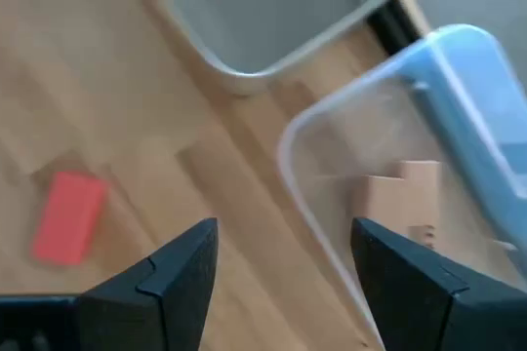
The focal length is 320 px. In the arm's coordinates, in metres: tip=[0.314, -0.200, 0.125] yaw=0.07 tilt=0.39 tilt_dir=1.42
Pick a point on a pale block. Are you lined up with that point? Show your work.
Pale block: at (398, 199)
Where the gripper would land: (255, 204)
Gap right in the image: about 0.107 m
Gap up in the image: about 0.005 m
Image right, in the arm's axes = (cos(yaw), sin(yaw)) = (cos(0.07), sin(0.07)) = (0.998, 0.070)
Image up, in the arm's axes = (-sin(yaw), cos(yaw)) = (-0.070, 0.998)
Move = gap right * image right + gap up * image up = 0.107 * (0.998, 0.070) + 0.005 * (-0.070, 0.998) = (0.106, 0.012) m
Goal = tip + move = (0.314, -0.200) + (0.106, 0.012) = (0.420, -0.188) m
Distance to move = sqrt(0.106^2 + 0.012^2) = 0.107 m
Lined up (within 0.02 m)? 0.107 >= 0.02, so no
